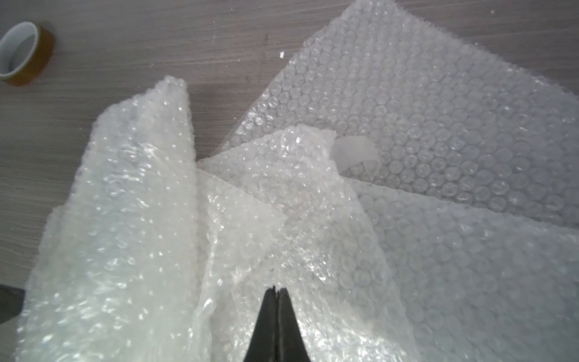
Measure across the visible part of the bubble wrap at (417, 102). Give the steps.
True size: about 12.8 cm
Opposite edges: (398, 188), (434, 27)
Apparent size = sqrt((434 - 398)^2 + (188 - 27)^2) = 165 px
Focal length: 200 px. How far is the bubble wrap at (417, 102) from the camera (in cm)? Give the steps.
Distance from the camera = focal length * true size / apparent size = 200 * 12.8 / 165 = 15.5 cm
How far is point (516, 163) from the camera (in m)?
0.131
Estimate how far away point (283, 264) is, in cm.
13.7
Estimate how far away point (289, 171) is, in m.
0.153
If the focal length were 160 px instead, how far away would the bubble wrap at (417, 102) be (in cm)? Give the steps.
Distance from the camera = focal length * true size / apparent size = 160 * 12.8 / 165 = 12.4 cm
